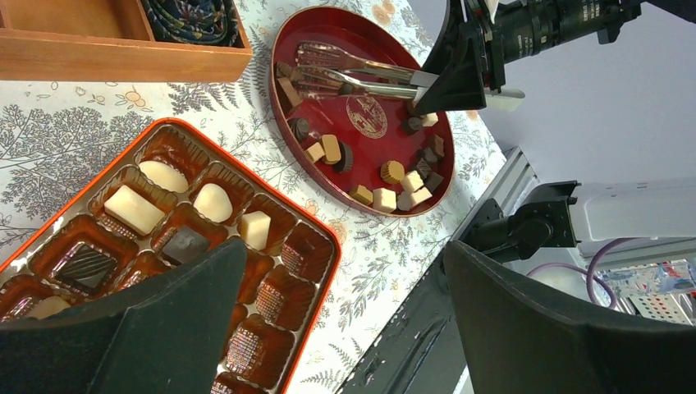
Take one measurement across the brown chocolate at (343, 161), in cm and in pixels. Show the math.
Actual span ≈ 3.2 cm
Edges: (341, 172), (347, 145)
Apparent span = √((347 - 341)² + (172 - 145)²) = 28 px
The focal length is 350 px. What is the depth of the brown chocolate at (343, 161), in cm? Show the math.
Distance from the camera = focal length × actual span / apparent span = 350 × 3.2 / 28 = 40.0 cm
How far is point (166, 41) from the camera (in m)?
0.293
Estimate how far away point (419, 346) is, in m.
0.404
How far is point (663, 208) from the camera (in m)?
0.365
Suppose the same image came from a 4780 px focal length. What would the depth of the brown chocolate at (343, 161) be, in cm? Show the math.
Distance from the camera = focal length × actual span / apparent span = 4780 × 3.2 / 28 = 546.3 cm
